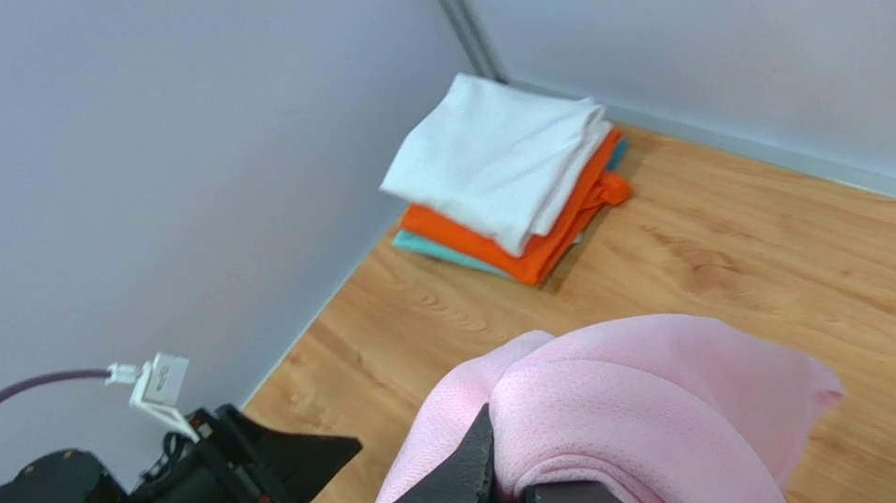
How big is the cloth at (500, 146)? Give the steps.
Real size ≈ 17.6 cm
Endpoints: (461, 224), (527, 93)
Apparent size = √((527 - 461)² + (224 - 93)²) = 147 px
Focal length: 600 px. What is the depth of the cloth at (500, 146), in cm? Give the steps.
Depth = focal length × real size / apparent size = 600 × 17.6 / 147 = 71.8 cm
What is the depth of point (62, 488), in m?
0.38
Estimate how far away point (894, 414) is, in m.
0.51
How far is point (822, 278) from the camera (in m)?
0.59
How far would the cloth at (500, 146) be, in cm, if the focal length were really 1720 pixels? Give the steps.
Depth = focal length × real size / apparent size = 1720 × 17.6 / 147 = 205.9 cm
